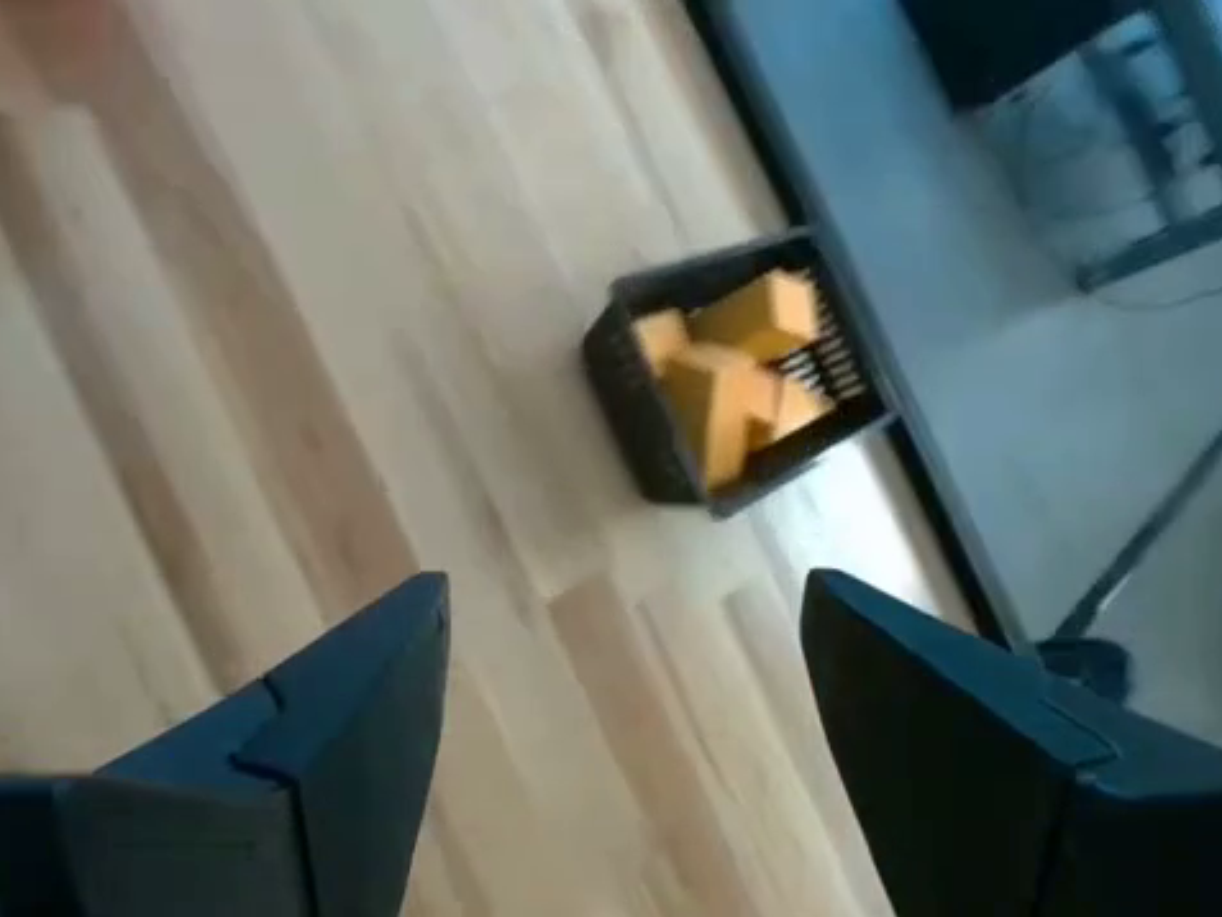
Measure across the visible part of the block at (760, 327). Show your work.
True size ≈ 3.9 cm
Endpoints: (741, 287), (776, 358)
Apparent size = √((776 − 741)² + (358 − 287)²) = 79 px
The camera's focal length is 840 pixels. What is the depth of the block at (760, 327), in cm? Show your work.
Depth = focal length × true size ÷ apparent size = 840 × 3.9 ÷ 79 = 41.5 cm
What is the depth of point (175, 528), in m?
0.29
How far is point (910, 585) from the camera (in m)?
0.50
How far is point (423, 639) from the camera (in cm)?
9.0
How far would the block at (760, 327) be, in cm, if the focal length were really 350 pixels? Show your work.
Depth = focal length × true size ÷ apparent size = 350 × 3.9 ÷ 79 = 17.3 cm
